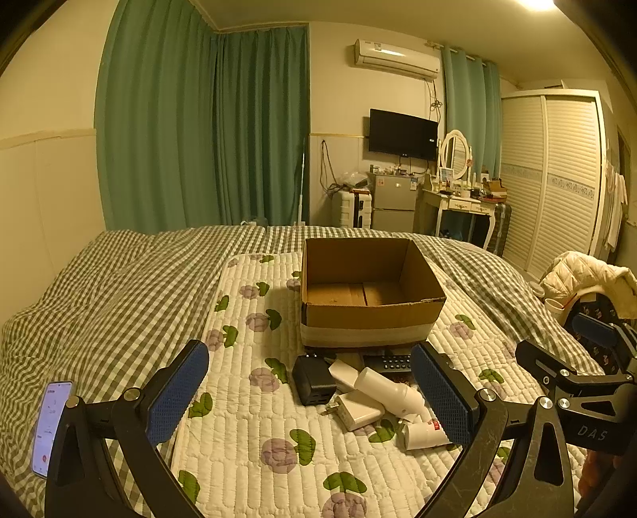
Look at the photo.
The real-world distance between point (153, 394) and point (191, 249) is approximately 621 mm.
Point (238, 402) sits 279 mm from the camera.
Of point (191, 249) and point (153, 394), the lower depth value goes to point (153, 394).
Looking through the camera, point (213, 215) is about 2177 mm away.
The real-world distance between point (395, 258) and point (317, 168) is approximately 1989 mm.
